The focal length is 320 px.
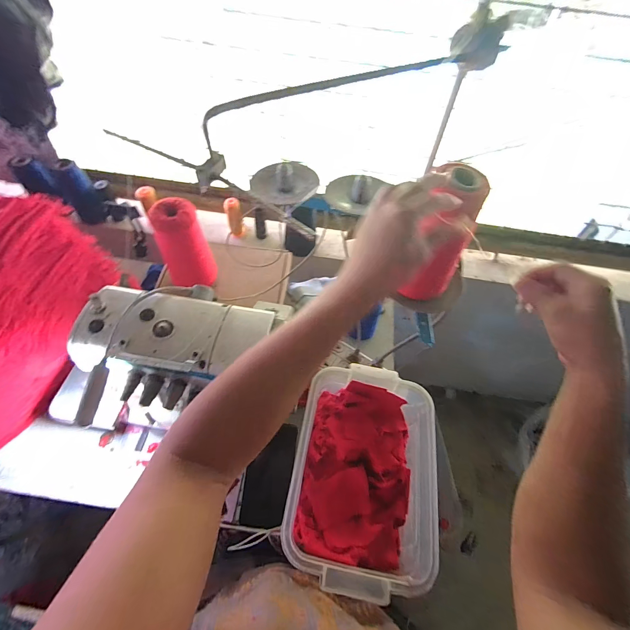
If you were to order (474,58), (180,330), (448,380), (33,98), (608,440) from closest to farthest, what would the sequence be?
(608,440), (474,58), (180,330), (33,98), (448,380)

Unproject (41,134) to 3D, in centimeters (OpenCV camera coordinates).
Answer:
(-67.4, -44.6, 78.0)

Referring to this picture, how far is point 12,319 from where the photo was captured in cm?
58.4

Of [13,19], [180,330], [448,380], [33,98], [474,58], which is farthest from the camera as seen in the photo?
[448,380]

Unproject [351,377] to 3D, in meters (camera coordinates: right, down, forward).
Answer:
(0.060, 0.103, 0.522)

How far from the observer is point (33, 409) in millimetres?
597

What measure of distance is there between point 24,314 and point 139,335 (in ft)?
1.090

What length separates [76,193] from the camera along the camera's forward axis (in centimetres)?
88.7

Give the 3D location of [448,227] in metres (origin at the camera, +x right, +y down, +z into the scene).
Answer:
(0.121, -0.079, 0.285)

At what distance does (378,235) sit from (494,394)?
1451 millimetres

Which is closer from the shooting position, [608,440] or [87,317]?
[608,440]

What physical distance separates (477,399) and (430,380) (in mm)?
229

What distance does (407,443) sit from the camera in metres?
0.531

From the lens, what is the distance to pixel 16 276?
0.587 m

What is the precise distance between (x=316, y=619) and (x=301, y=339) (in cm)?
26.4

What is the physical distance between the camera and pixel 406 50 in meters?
0.620

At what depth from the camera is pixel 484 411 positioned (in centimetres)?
150.7

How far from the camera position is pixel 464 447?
1456mm

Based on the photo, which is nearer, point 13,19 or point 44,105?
point 13,19

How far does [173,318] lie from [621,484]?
0.522 m

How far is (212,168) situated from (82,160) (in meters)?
0.892

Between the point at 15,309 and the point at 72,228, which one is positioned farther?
the point at 72,228

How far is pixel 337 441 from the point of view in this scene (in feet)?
1.642
